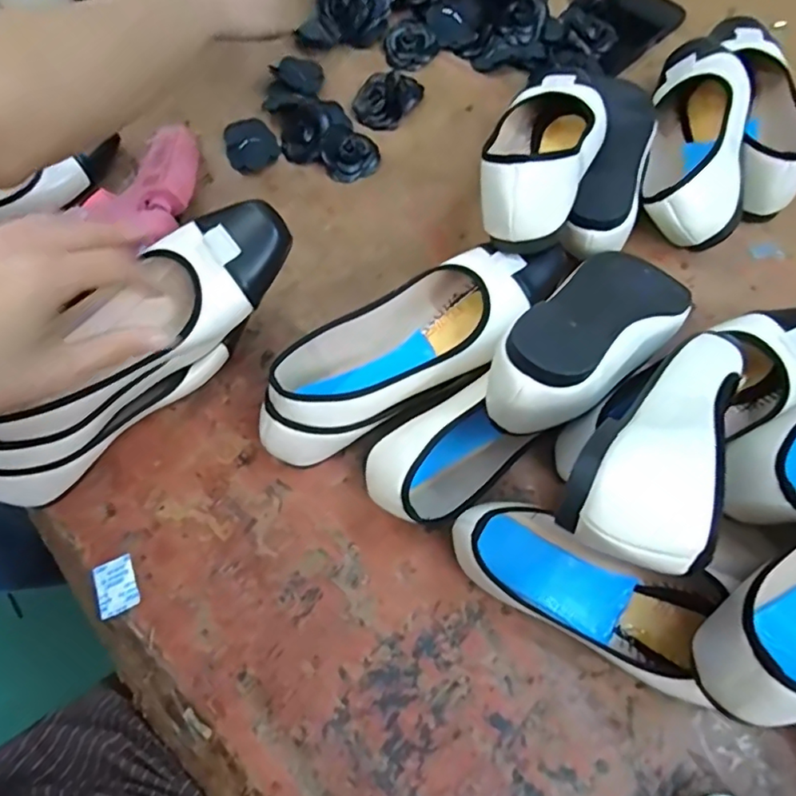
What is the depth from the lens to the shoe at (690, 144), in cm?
51.3
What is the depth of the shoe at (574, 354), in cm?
39.4
